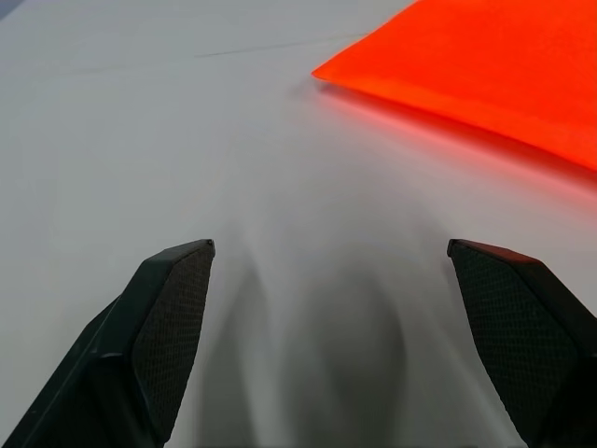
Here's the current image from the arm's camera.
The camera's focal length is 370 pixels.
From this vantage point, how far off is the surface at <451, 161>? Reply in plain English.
The distance between the lens and the surface at <451, 161> is 15.8 centimeters.
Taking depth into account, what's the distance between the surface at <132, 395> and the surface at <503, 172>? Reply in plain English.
The direct distance between the surface at <132, 395> and the surface at <503, 172> works out to 15.0 centimeters.
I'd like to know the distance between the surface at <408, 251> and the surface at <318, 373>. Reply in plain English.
The distance separating the surface at <408, 251> and the surface at <318, 373> is roughly 5.2 centimeters.
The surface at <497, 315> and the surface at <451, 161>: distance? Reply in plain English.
Taking depth into account, the surface at <497, 315> and the surface at <451, 161> are 9.6 centimeters apart.
